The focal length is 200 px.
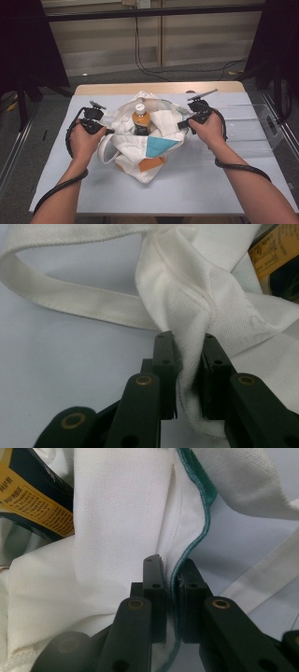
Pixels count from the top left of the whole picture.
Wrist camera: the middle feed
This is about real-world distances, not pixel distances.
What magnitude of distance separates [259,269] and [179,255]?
0.211 feet

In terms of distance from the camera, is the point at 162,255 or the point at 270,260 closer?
the point at 162,255

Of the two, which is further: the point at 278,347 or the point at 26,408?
the point at 26,408

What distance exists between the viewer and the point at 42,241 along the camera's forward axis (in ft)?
0.29

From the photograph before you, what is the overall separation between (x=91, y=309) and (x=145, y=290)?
59 millimetres

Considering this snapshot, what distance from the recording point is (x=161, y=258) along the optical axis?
0.346ft

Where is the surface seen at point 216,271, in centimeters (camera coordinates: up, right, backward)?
(3.1, 3.2, -9.6)

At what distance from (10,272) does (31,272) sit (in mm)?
20

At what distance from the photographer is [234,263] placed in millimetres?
122

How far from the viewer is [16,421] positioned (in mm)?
145

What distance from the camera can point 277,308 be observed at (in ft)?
0.31

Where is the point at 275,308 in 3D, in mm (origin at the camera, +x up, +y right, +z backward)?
(13, 61, -94)

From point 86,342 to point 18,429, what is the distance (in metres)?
0.07

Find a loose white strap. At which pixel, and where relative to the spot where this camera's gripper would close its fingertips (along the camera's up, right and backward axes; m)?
(74, 301), offset (0.031, -0.069, -0.029)

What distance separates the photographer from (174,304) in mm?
96

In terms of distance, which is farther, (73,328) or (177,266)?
(73,328)

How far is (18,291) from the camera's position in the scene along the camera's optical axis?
12.0cm

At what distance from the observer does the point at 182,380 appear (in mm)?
85
